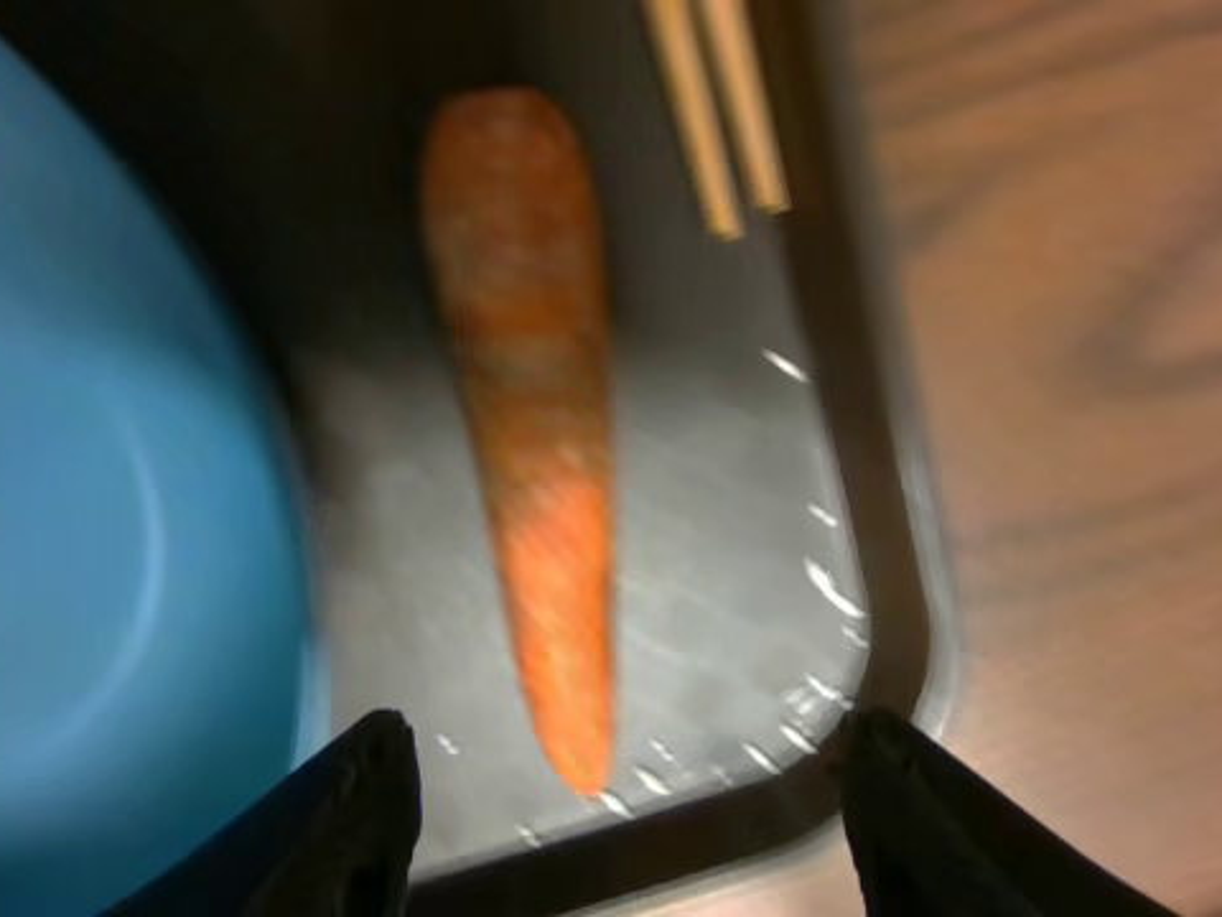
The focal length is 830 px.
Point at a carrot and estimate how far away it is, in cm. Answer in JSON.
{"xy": [510, 212], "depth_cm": 13.6}
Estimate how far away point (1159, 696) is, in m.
0.188
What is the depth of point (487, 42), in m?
0.138
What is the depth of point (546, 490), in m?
0.154
